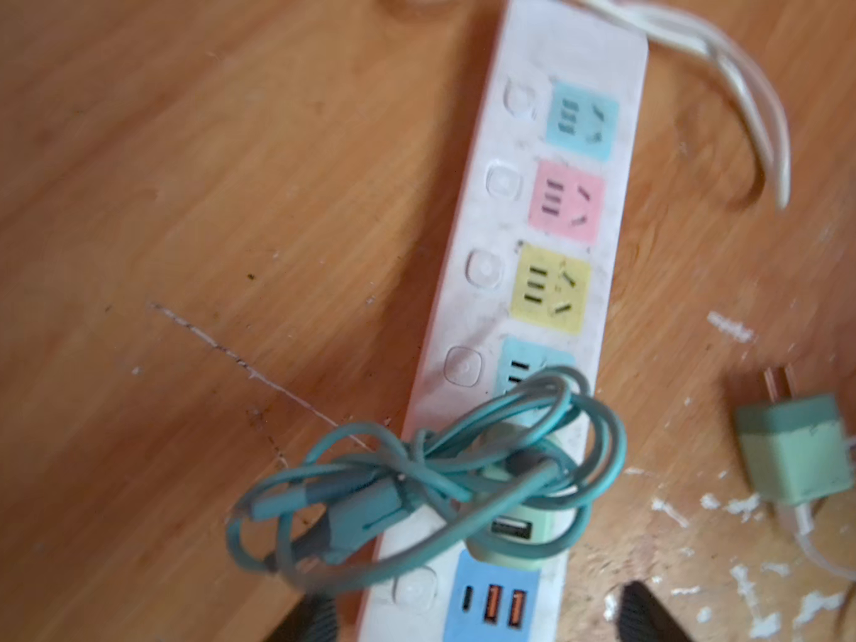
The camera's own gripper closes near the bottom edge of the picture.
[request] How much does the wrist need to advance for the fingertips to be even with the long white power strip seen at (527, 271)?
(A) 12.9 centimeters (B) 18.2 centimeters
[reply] A
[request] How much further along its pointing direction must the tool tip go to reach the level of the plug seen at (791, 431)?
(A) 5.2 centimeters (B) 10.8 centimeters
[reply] B
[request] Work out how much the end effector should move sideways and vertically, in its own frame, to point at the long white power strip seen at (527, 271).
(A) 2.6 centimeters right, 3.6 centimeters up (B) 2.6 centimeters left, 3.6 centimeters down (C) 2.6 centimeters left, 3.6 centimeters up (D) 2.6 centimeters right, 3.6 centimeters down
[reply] A
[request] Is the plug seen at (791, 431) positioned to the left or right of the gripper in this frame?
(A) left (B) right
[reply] B
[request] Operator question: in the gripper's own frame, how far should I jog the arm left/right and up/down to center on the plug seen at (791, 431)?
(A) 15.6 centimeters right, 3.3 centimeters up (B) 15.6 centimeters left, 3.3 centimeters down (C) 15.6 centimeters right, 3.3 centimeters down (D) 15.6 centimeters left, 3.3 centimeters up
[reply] C
